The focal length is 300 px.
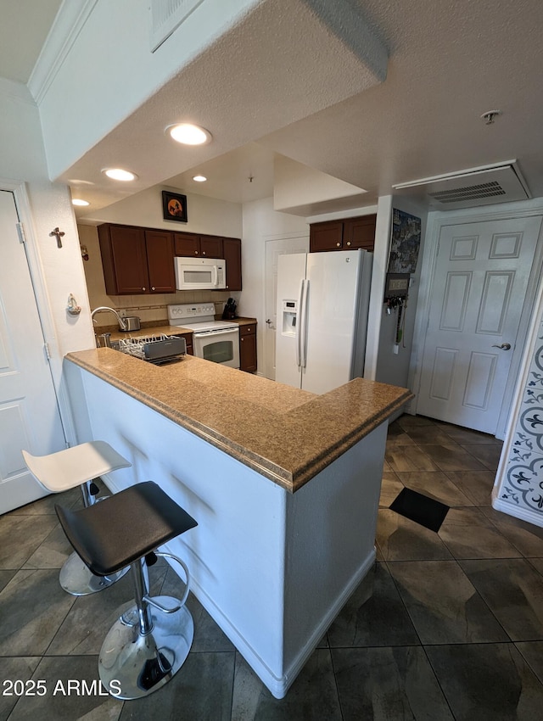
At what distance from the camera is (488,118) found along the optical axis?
1.32 metres

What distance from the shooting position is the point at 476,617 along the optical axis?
1.42m

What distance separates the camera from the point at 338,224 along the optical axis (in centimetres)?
305

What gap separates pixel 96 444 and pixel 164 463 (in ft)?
1.55

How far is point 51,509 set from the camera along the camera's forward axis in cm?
211

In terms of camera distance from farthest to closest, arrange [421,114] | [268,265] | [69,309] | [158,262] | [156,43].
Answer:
[268,265]
[158,262]
[69,309]
[421,114]
[156,43]

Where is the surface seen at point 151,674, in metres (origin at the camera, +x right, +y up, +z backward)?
(-0.48, -1.26, -1.19)

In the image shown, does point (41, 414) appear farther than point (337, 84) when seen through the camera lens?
Yes

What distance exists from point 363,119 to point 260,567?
189cm

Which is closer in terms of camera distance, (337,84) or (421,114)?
(337,84)

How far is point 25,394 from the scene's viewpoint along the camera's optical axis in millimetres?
2031

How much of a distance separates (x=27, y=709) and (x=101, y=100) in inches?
93.4

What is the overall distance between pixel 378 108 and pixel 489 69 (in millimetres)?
381

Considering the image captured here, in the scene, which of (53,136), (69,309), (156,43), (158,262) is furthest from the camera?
(158,262)

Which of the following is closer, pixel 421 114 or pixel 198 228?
pixel 421 114

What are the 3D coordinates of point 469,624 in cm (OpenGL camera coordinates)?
(93, -123, -139)

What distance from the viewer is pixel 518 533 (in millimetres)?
1904

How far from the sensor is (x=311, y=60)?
33.0 inches

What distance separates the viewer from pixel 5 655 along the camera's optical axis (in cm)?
128

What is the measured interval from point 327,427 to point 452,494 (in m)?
1.88

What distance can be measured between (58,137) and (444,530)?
10.7 ft

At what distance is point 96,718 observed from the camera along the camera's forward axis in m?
1.08

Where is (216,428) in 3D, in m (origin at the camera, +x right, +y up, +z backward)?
(-0.18, -0.23, -0.99)
